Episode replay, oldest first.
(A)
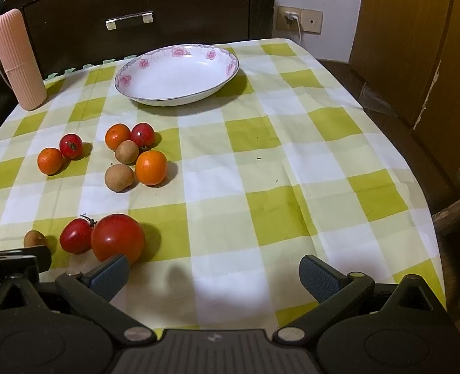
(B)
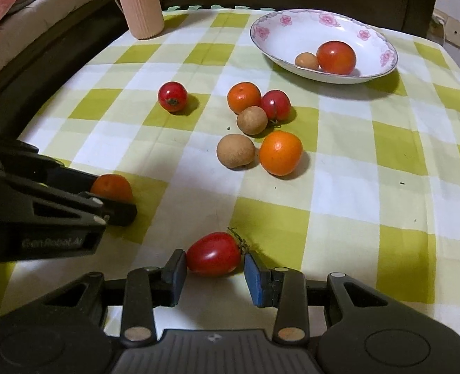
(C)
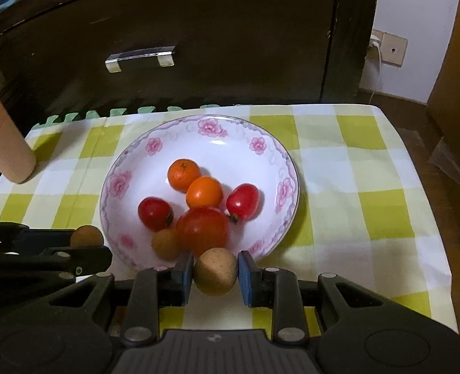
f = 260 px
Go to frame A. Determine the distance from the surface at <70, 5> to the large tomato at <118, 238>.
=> 47 cm.
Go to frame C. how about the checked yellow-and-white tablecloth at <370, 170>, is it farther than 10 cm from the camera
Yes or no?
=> Yes.
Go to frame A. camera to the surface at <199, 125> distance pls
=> 31 cm.
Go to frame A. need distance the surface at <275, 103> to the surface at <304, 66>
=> 13 cm.
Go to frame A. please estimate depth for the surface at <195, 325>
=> 17 cm.
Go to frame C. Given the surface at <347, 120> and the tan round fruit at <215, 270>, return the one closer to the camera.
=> The tan round fruit at <215, 270>.
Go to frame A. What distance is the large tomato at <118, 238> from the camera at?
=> 17 cm.
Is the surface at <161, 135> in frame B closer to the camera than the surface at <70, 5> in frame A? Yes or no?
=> Yes.
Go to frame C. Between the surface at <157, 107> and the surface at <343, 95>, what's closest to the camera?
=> The surface at <343, 95>.
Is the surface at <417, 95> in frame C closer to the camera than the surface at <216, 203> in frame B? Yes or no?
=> No.
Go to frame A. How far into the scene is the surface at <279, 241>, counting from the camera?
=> 21 cm.
